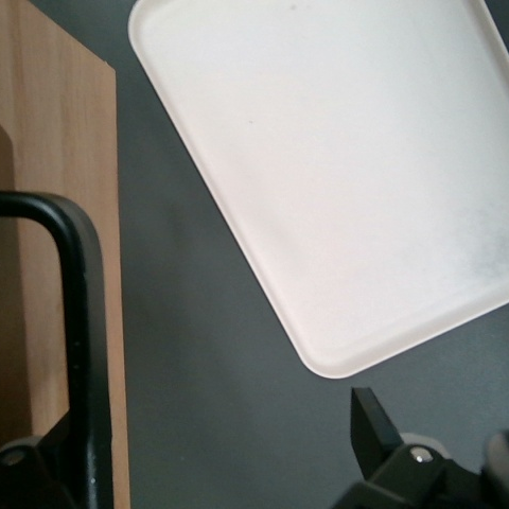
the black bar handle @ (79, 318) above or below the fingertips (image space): above
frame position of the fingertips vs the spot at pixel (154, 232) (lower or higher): lower
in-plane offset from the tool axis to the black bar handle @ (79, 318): left by 3.6 cm; up by 4.2 cm
